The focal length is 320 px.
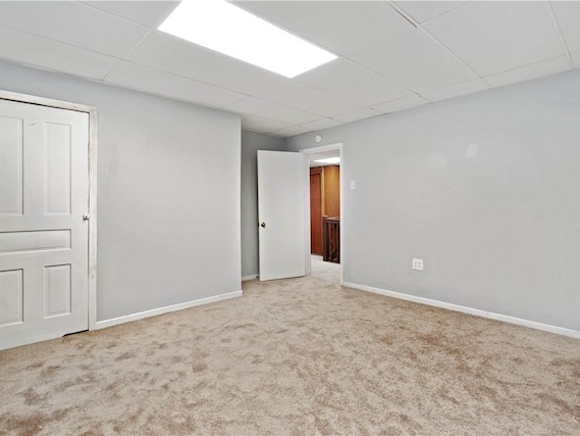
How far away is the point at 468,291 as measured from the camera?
11.1 ft

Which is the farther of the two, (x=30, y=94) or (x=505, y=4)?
(x=30, y=94)

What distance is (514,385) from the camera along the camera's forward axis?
2015mm

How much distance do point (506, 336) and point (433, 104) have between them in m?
2.51

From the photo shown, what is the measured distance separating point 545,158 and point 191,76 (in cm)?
331

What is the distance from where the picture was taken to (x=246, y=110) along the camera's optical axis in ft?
12.8

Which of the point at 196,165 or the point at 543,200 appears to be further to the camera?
the point at 196,165

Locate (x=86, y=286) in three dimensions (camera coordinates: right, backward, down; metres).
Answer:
(-1.90, -2.98, 0.64)

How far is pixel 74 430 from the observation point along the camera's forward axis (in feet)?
5.49

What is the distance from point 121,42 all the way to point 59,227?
169cm

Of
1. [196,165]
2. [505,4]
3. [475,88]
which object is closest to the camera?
[505,4]

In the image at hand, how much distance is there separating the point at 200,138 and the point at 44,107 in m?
1.44

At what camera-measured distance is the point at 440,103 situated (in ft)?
11.6

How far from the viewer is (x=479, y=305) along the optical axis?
3297 mm

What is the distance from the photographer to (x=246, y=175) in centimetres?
499

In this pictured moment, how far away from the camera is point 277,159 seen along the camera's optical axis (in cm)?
505

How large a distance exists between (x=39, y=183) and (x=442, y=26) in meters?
3.36

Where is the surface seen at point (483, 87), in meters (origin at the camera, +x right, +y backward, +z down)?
(1.93, -3.09, -1.30)

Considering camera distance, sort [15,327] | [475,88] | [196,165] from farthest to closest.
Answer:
[196,165]
[475,88]
[15,327]

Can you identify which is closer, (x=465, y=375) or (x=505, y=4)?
(x=505, y=4)

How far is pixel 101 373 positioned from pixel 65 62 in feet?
7.93

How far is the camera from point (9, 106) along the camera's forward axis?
2.60 meters

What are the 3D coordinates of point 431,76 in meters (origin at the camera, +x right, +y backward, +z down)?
(1.28, -2.82, -1.28)
